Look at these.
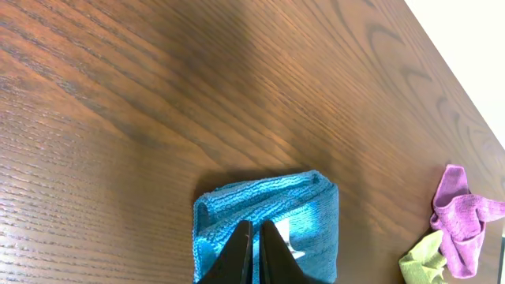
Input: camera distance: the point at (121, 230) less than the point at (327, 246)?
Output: yes
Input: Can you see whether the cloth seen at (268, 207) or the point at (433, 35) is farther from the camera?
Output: the point at (433, 35)
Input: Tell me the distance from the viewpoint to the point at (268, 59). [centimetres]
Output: approximately 24.6 cm
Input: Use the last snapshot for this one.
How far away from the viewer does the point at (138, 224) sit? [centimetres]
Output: approximately 18.1 cm
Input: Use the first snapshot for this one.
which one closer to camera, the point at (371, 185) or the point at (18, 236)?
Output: the point at (18, 236)
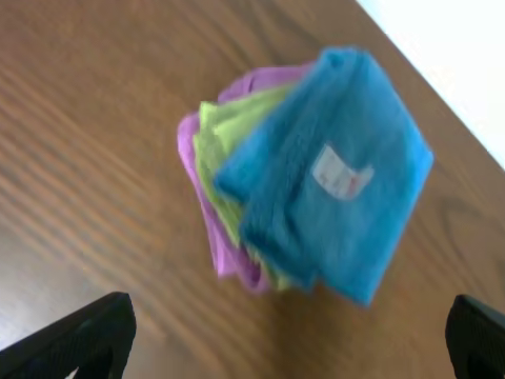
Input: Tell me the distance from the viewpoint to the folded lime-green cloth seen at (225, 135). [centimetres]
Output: approximately 22.4 cm
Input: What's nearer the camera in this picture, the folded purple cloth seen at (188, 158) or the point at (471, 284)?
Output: the folded purple cloth seen at (188, 158)
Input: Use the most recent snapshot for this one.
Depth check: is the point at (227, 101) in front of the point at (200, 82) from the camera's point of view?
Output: yes
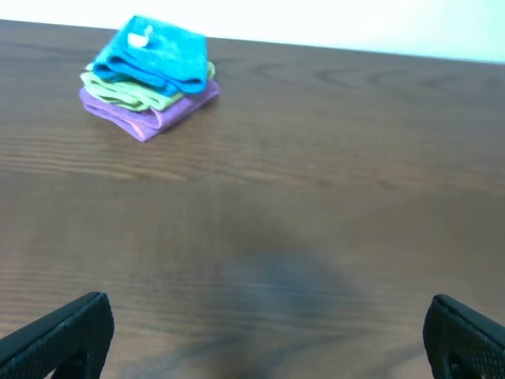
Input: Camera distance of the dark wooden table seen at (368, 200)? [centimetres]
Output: approximately 42.0 cm
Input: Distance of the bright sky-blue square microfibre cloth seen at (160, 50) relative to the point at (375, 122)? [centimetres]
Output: approximately 32.4 cm
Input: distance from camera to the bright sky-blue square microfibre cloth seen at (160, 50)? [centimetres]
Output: approximately 43.1 cm
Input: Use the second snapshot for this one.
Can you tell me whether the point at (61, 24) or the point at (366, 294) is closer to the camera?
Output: the point at (366, 294)
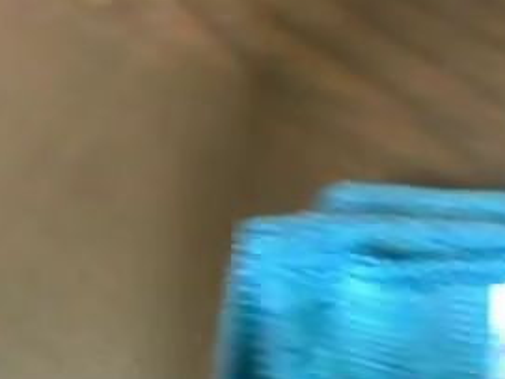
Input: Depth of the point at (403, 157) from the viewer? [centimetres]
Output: approximately 17.0 cm
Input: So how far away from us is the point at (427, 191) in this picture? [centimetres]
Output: approximately 16.3 cm
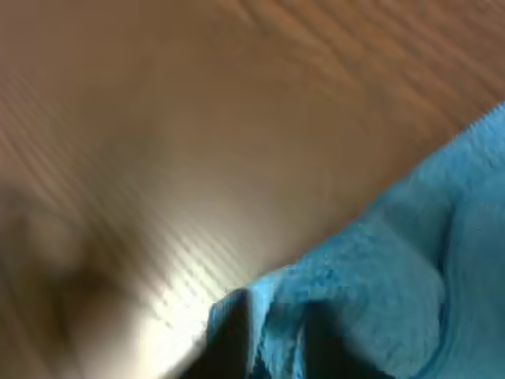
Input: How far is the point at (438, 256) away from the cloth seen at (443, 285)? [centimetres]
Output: approximately 1.5 cm
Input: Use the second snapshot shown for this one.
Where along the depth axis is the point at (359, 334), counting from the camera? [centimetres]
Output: approximately 29.6 cm
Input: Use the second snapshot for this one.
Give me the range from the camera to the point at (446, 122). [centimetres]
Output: approximately 36.3 cm
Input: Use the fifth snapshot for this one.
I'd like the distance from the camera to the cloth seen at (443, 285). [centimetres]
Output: approximately 17.0 cm
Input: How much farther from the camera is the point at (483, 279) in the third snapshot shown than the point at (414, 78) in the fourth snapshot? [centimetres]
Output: 18.5 cm
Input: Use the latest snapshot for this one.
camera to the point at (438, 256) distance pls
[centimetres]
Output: approximately 17.4 cm
